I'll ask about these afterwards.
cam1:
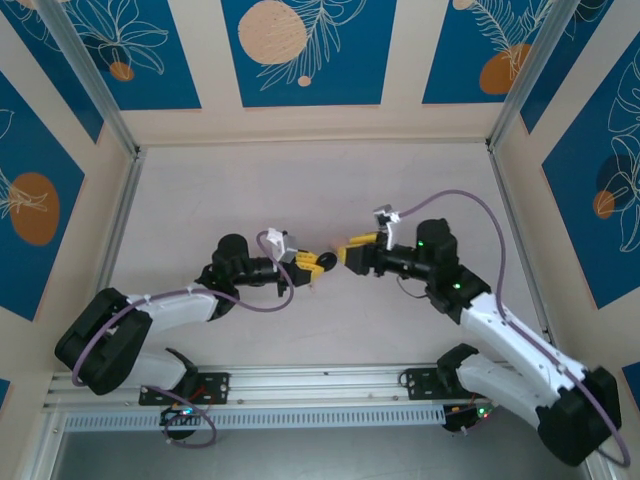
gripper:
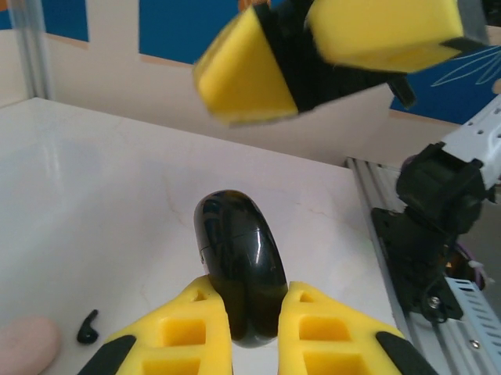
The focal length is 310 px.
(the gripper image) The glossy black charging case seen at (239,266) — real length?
4.5cm
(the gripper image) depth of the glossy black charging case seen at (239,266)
7.8cm
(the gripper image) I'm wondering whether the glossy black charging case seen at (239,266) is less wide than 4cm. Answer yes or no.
Yes
